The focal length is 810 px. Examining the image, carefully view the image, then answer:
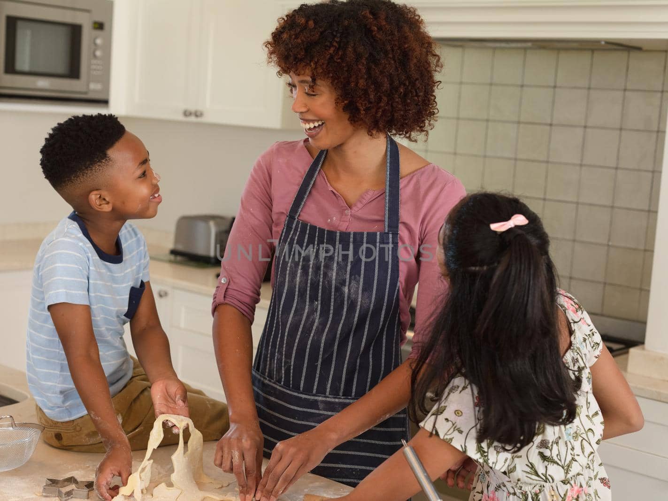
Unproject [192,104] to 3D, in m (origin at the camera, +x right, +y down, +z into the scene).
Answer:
(-0.57, -0.59, 3.28)

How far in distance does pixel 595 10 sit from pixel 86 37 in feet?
6.58

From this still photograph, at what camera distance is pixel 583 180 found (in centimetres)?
273

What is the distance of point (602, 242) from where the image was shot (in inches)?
107

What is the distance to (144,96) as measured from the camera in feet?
11.2

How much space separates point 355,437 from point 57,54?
7.63ft

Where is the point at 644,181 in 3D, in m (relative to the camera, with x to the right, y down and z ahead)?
(0.99, -0.22, 2.60)

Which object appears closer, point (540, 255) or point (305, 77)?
point (540, 255)

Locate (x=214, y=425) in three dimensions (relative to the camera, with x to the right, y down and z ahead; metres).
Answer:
(-0.22, 0.32, 1.48)

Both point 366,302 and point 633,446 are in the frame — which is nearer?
point 366,302

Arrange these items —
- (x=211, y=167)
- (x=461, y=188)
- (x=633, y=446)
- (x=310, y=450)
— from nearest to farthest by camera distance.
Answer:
(x=310, y=450)
(x=461, y=188)
(x=633, y=446)
(x=211, y=167)

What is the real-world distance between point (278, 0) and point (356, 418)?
80.3 inches

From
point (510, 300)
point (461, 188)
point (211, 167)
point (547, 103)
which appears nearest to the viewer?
point (510, 300)

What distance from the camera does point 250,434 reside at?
52.1 inches

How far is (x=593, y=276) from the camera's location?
8.99 ft

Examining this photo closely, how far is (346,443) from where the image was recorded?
149 centimetres

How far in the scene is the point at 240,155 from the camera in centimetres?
357

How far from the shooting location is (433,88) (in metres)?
1.46

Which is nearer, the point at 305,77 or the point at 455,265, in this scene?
the point at 455,265

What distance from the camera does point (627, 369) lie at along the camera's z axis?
2.21 metres

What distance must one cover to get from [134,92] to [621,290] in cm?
211

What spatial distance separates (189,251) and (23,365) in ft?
2.65

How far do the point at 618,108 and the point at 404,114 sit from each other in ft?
4.77
